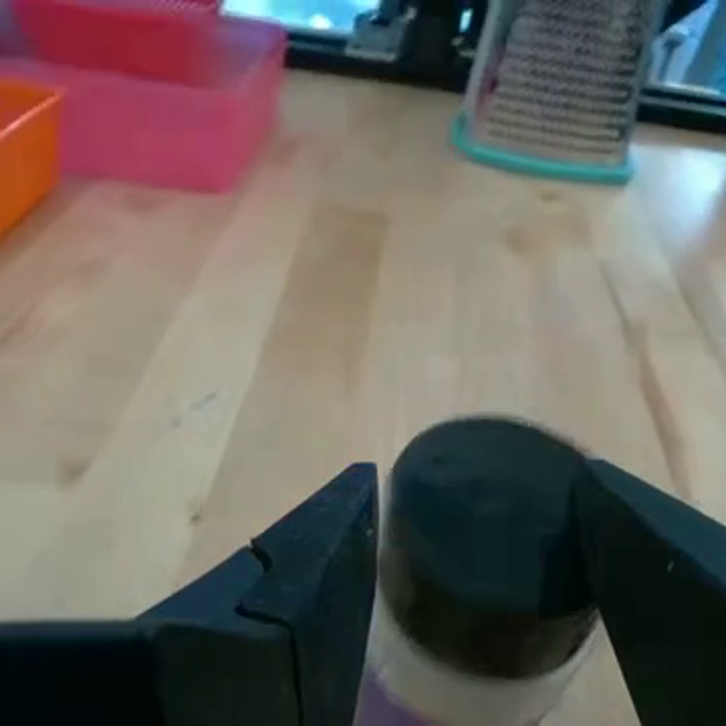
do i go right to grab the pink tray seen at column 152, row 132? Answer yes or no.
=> no
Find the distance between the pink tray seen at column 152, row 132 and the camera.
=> about 0.393m
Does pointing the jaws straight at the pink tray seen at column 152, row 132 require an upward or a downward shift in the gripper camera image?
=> up
